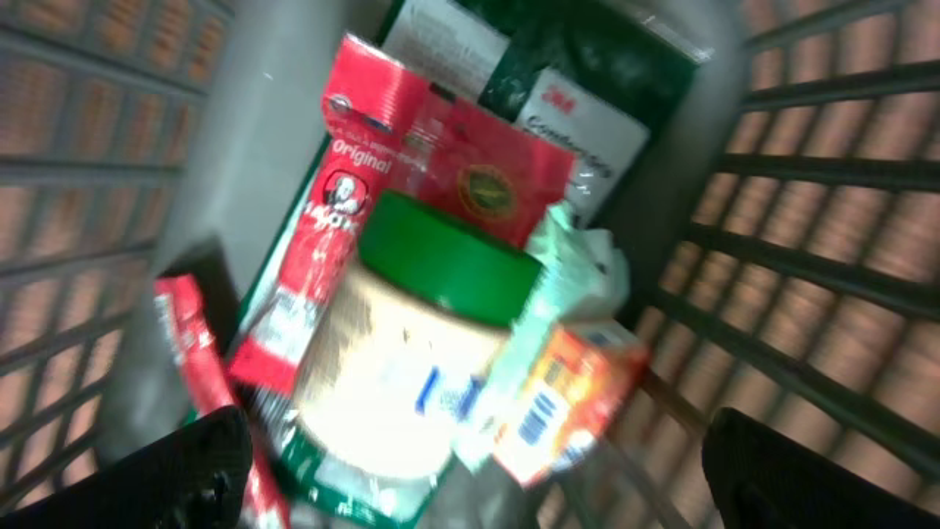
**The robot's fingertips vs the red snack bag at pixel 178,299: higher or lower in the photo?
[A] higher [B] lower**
B

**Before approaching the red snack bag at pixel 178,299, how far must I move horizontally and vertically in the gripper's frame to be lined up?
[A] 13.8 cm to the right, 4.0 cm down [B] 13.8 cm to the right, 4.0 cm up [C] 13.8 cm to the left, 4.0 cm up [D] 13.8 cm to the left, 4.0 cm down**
D

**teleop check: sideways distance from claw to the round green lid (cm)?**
0.5 cm to the left

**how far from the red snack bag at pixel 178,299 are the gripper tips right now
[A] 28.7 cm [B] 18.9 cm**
B

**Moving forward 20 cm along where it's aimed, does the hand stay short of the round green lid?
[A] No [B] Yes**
A

